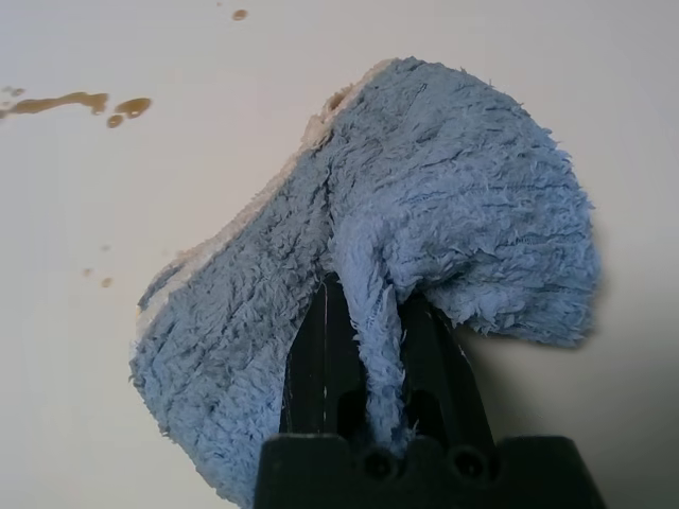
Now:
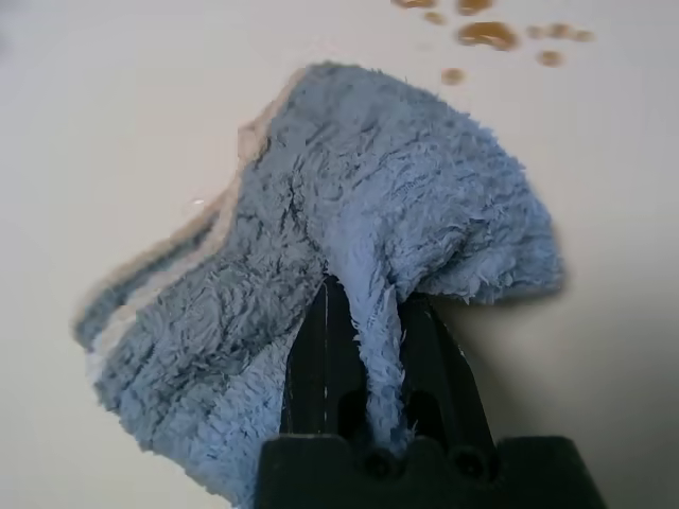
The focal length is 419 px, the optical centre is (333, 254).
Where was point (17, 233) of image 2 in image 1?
out of view
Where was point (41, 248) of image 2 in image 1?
out of view
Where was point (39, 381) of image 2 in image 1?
out of view
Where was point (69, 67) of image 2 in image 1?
out of view
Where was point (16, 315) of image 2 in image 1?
out of view
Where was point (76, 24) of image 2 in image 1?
out of view
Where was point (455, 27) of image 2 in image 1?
out of view
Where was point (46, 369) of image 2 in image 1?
out of view
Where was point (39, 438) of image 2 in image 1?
out of view
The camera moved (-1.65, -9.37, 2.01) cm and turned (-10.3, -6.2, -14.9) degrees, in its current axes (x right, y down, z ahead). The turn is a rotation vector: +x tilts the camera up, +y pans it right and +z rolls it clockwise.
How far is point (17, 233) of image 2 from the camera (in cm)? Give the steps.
Match in image 1: out of view, so can't triangulate
Depth by eye ≈ 20.7 cm
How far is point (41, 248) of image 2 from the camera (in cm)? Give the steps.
Match in image 1: out of view, so can't triangulate
Depth by eye ≈ 19.9 cm
